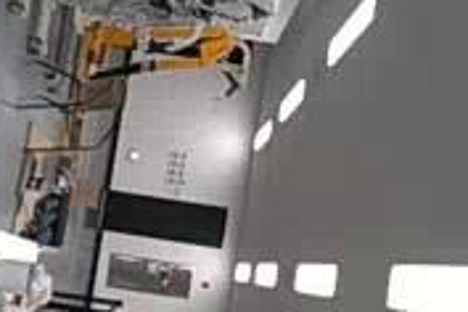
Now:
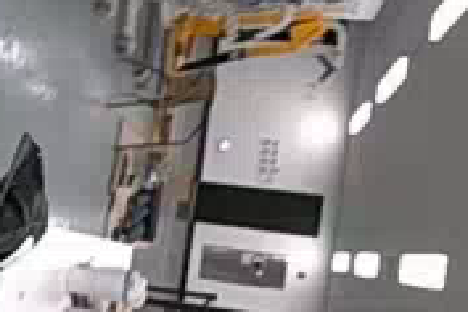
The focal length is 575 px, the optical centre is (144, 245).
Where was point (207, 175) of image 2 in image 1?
[116, 184]
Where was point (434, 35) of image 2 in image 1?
[330, 60]
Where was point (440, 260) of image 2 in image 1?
[331, 269]
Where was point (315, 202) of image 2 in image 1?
[220, 214]
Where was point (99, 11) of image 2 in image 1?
[12, 11]
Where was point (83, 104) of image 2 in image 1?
out of view
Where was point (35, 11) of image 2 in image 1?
out of view
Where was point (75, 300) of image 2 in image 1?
out of view
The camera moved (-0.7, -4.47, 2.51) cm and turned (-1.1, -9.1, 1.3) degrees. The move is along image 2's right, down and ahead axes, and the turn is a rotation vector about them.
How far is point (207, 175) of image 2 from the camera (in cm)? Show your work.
Match in image 1: (116, 184)
Lens distortion: small
With the camera's turn undone = (116, 184) rotated by (1.1, 9.1, -1.3) degrees = (206, 172)
Parallax in y = 172 - 175 = -3 px, too small to triangulate
Depth ≈ 840.4 cm
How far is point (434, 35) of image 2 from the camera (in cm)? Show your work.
Match in image 1: (330, 60)
Lens distortion: small
With the camera's turn undone = (330, 60) rotated by (1.1, 9.1, -1.3) degrees = (434, 29)
Parallax in y = 29 - 35 = -6 px, too small to triangulate
Depth ≈ 547.9 cm
